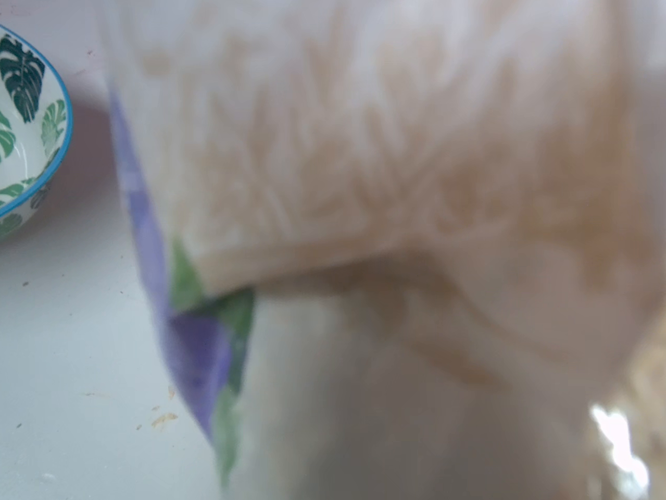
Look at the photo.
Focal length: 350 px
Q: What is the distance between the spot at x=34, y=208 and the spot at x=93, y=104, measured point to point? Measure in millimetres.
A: 107 mm.
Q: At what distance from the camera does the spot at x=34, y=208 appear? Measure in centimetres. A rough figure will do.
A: 17 cm.
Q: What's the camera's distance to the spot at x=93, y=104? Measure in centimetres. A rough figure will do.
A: 25 cm.
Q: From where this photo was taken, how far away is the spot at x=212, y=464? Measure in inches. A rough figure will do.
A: 7 in.
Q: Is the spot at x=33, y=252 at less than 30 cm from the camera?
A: Yep.
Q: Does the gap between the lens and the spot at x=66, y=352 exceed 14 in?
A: Nope.
